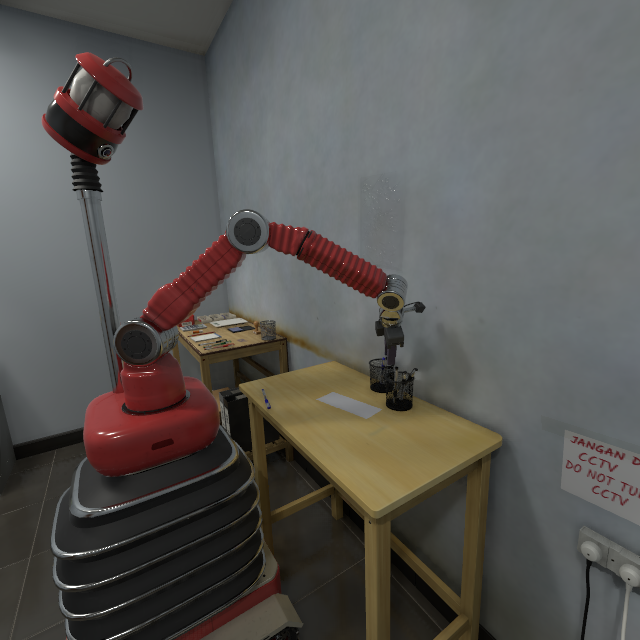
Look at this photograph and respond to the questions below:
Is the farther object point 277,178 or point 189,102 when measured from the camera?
point 189,102

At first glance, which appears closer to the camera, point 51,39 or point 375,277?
point 375,277

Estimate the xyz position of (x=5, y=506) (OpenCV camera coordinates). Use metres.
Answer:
(-1.627, 0.965, 1.753)

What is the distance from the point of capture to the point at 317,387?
3.998 ft

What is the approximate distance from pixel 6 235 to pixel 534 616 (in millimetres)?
2919

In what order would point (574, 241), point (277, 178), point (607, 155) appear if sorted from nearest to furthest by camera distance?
point (607, 155), point (574, 241), point (277, 178)

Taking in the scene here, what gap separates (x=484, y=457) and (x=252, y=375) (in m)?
1.874

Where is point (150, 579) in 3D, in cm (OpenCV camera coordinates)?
(-42.6, 65.2, 85.1)

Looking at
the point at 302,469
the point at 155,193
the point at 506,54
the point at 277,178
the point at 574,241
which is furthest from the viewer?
the point at 155,193

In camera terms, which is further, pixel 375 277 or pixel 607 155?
pixel 375 277

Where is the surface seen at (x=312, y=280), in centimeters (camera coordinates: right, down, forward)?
(-3.5, -18.4, 157.7)

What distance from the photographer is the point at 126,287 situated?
7.705 feet

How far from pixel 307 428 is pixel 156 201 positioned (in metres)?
2.128

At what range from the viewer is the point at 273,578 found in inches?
42.88

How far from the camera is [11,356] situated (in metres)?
2.077

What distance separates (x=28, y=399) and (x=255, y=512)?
6.515ft

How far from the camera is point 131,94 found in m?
0.836

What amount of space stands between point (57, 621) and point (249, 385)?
1045mm

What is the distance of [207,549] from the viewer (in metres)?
0.926

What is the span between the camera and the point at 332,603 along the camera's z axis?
1.207 meters

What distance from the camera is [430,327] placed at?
1028 mm

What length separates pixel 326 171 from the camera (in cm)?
136.3

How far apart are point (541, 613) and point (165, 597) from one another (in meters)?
0.964
